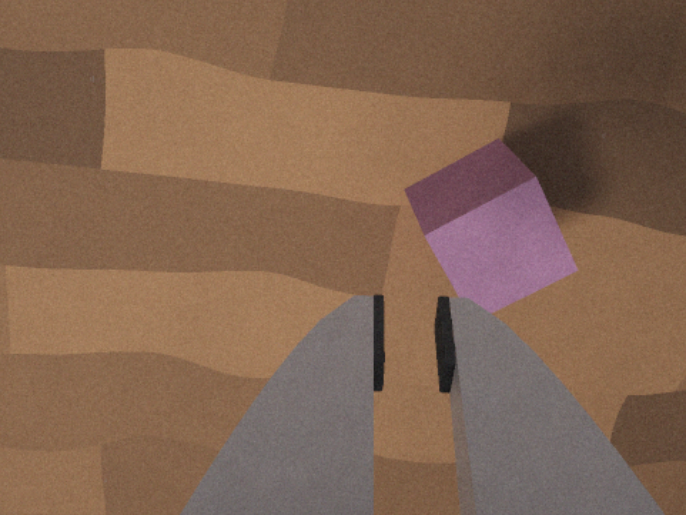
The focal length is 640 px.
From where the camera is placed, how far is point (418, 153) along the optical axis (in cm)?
24.1

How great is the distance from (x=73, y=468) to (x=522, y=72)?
259 mm

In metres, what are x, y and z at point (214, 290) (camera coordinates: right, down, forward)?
(-0.052, 0.013, 0.262)

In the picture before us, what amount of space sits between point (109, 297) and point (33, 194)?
50 mm

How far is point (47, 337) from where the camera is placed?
266 millimetres

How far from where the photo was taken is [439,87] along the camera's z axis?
0.754ft

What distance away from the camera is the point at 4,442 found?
0.950ft

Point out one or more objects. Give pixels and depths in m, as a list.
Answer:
- block (491, 227): 0.212 m

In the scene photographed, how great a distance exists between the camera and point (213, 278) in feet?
0.850

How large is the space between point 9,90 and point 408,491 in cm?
25.1

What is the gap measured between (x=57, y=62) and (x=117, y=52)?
0.020 meters

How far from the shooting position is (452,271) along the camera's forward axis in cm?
21.9

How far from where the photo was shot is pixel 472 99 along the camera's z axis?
0.763 feet

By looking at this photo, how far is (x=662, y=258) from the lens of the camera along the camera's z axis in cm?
27.2

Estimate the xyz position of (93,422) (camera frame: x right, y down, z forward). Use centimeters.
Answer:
(-11.0, 7.3, 28.9)
